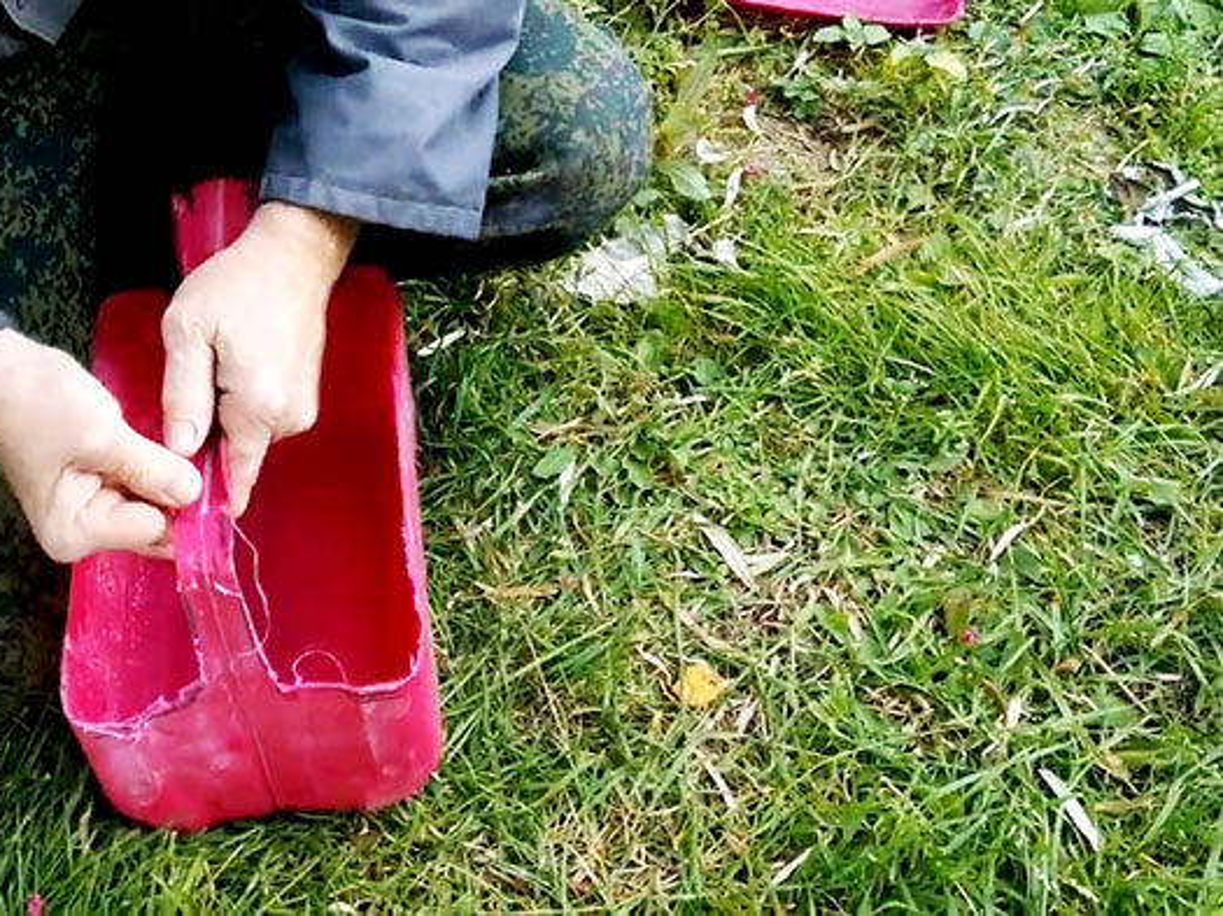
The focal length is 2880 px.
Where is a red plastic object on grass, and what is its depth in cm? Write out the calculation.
Position in the image: (264, 590)
Endpoints: (241, 814), (250, 189)
Span in the image = √((250 − 241)² + (814 − 189)²) = 625 px
Physical span ≈ 34.8 cm
Depth = focal length × physical span ÷ span in the image = 2880 × 34.8 ÷ 625 = 160.4 cm
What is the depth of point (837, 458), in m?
1.727
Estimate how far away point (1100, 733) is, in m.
1.603
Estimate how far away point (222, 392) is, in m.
1.435
